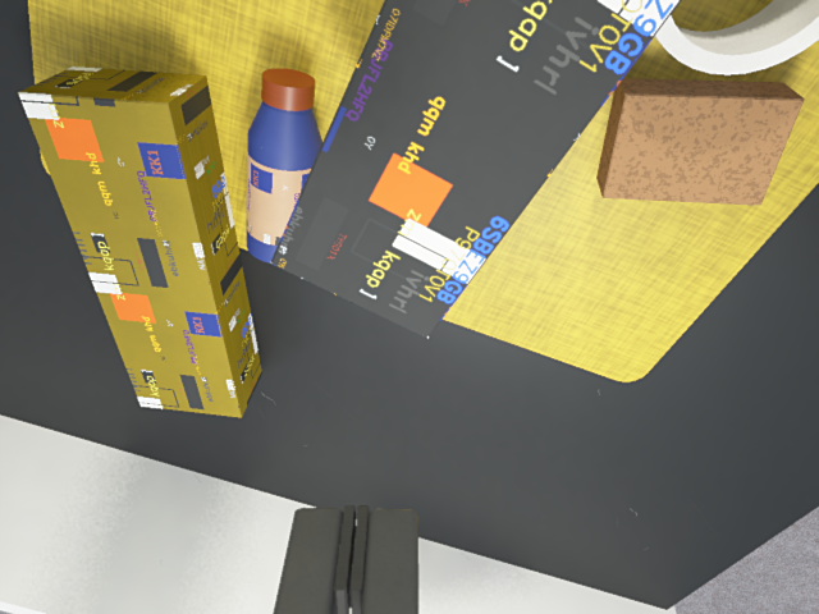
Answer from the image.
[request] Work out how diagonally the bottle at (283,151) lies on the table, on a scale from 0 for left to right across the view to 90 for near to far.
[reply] roughly 79°
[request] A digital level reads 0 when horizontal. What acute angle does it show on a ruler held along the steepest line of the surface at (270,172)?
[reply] roughly 5°
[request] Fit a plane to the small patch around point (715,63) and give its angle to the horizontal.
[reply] roughly 0°
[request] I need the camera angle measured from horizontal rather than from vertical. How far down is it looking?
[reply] roughly 52°
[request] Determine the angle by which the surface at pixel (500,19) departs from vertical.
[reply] roughly 90°
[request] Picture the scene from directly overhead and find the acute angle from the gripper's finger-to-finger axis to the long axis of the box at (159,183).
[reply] roughly 90°
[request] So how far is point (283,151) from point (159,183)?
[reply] roughly 7.9 centimetres
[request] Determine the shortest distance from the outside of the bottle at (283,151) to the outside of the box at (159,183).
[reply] roughly 1.8 centimetres
